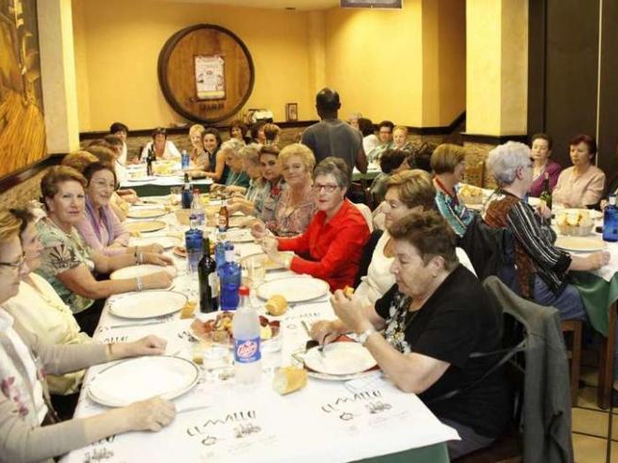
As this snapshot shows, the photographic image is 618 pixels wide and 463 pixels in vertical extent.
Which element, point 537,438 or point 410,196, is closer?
point 537,438

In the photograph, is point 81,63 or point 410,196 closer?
point 410,196

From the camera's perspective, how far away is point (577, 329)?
3167mm

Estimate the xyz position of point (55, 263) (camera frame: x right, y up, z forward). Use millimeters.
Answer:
(-1100, -139, 2813)

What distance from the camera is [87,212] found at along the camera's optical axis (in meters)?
3.81

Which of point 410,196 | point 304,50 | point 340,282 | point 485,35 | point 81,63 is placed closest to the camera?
point 410,196

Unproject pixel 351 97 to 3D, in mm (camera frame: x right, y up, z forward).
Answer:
(695, 2172, 10188)

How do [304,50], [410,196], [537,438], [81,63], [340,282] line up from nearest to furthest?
1. [537,438]
2. [410,196]
3. [340,282]
4. [81,63]
5. [304,50]

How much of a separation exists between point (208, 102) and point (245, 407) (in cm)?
915

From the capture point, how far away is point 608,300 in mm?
3013

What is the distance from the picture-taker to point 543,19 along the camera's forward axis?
6.07 m

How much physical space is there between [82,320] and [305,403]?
175 centimetres

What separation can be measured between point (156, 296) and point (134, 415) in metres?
1.12

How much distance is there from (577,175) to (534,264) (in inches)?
87.7

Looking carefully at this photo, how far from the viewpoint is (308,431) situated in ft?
5.12

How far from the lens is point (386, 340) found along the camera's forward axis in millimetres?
2014

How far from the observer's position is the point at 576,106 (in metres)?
5.83

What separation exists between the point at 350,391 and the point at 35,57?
17.2 feet

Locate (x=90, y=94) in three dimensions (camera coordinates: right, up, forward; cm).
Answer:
(-329, 207, 972)

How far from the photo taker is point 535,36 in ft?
20.4

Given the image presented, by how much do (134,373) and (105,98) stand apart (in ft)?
28.3

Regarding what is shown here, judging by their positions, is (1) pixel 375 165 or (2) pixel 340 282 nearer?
(2) pixel 340 282

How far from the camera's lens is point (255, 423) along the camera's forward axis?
1616mm
